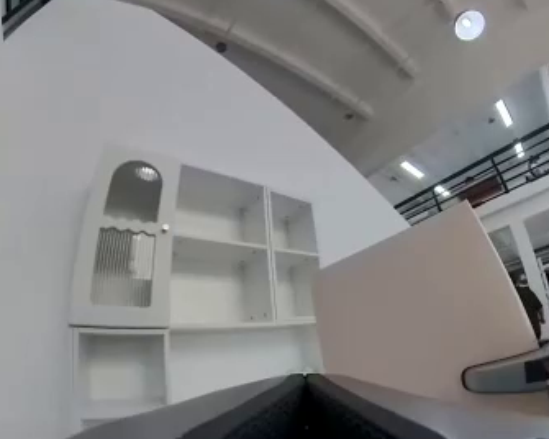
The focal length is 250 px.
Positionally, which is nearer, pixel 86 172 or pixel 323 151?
pixel 86 172

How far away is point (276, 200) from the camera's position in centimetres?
118.7

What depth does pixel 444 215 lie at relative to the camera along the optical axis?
248 mm

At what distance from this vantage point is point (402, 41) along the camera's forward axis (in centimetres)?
372.7

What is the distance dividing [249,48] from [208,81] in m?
3.05

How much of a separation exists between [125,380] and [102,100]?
1.26m

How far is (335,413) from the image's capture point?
0.07 m

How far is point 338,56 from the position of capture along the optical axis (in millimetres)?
4131

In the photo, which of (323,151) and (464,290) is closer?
(464,290)

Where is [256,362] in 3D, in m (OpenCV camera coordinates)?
(-0.092, 0.620, 0.969)

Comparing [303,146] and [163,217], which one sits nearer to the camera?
[163,217]

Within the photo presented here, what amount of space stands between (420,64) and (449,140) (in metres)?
1.92

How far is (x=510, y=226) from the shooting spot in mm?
2706

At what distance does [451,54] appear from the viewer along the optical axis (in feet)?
11.80

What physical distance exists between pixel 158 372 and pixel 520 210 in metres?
4.49

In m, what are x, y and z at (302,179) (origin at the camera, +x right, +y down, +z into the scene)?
(0.183, -0.272, 1.657)

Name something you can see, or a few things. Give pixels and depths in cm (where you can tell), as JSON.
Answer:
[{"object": "shelf", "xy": [205, 277], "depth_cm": 102.9}, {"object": "box", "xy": [426, 308]}]

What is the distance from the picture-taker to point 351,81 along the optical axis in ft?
14.80
